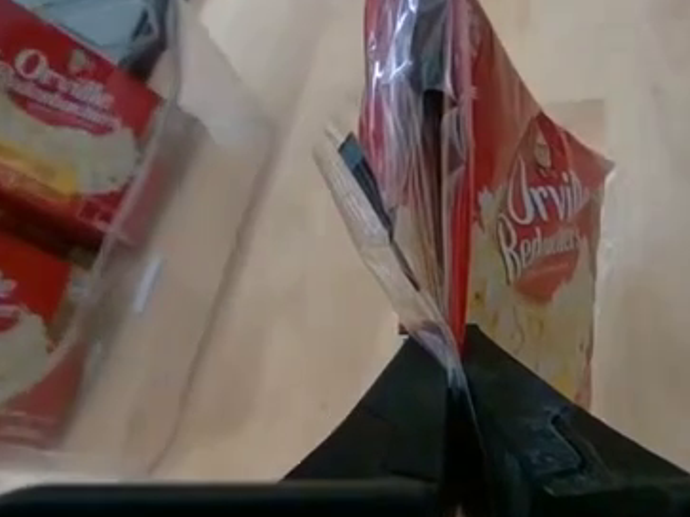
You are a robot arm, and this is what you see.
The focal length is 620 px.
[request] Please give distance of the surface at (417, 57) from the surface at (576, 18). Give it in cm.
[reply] ~26 cm
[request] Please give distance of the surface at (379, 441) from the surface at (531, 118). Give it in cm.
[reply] ~10 cm
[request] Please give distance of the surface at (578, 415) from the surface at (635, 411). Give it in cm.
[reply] ~18 cm
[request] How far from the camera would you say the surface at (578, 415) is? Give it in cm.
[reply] It's about 7 cm away.
